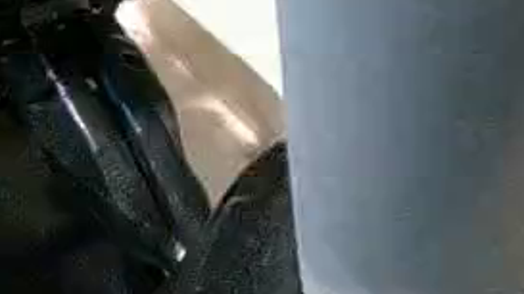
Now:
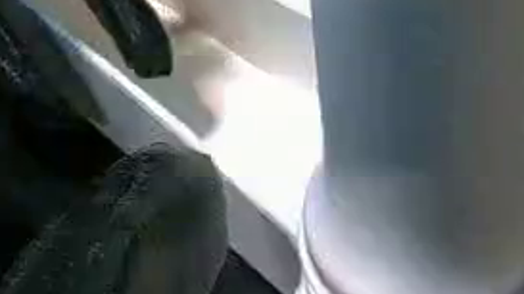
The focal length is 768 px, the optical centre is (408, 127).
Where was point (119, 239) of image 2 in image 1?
on the gripper
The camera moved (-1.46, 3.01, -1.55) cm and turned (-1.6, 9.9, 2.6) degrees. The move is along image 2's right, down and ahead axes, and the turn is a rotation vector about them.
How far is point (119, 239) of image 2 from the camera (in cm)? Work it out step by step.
In image 1: it moves with the camera, so can't triangulate
Estimated depth ≈ 7.7 cm
